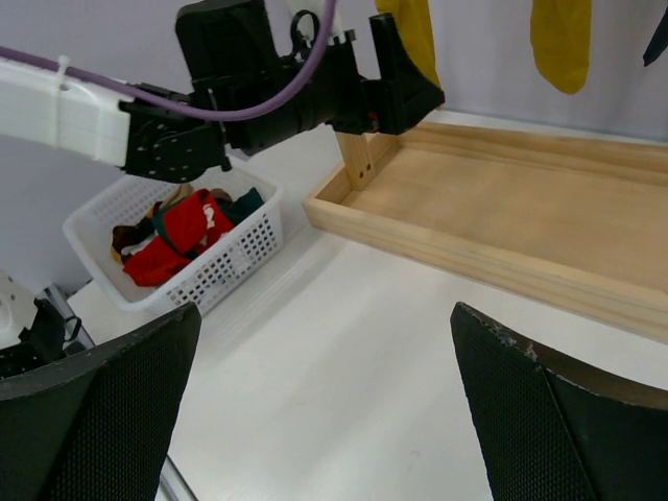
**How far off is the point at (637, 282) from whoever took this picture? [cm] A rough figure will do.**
About 42 cm.

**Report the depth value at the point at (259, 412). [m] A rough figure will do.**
Looks like 0.45 m.

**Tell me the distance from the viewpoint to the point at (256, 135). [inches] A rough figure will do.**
About 13 in from the camera.

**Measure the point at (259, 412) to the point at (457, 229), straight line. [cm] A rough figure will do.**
Roughly 34 cm in a straight line.

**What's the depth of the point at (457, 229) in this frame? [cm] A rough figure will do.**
It's about 54 cm away.

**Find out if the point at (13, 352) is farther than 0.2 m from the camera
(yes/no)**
yes

